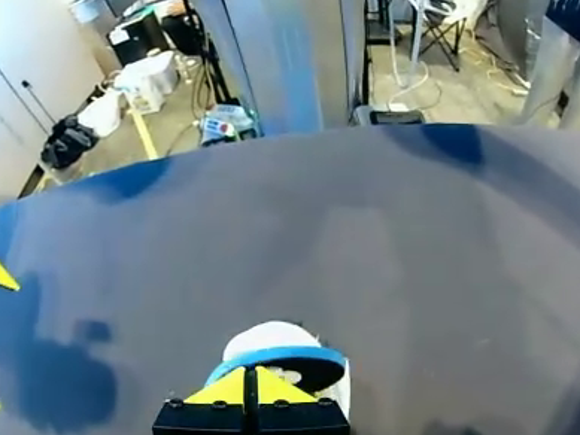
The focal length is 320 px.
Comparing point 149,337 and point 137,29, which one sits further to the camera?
point 137,29

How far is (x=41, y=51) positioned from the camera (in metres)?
1.556

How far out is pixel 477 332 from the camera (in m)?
0.234

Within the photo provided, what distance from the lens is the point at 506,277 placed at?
0.848 ft

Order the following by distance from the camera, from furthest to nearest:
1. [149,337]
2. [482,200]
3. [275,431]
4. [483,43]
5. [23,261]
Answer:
[483,43]
[23,261]
[482,200]
[149,337]
[275,431]

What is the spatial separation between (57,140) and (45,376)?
82.98 inches

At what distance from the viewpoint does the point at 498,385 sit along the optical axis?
20.3 cm

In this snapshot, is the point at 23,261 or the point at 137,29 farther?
the point at 137,29

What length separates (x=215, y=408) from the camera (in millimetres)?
73

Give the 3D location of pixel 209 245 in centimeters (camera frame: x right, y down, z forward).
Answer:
(-8.5, 2.9, 32.4)

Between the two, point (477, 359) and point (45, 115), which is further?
point (45, 115)

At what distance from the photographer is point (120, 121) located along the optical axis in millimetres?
1970

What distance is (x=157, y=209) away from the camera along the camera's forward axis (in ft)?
1.196

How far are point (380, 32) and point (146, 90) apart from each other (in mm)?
1737

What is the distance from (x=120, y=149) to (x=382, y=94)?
163.2cm

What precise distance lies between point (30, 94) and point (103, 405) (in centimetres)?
238.7

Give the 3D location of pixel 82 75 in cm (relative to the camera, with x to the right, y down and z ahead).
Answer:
(-166.5, -125.2, 202.1)

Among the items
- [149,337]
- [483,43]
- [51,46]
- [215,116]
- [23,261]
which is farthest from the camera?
[483,43]

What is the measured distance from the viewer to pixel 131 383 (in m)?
0.243

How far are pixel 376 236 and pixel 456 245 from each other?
0.086m

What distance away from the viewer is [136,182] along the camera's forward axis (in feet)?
1.313

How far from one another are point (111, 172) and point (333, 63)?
0.504m

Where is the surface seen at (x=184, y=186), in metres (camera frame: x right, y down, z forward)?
(-0.131, -0.040, 0.379)
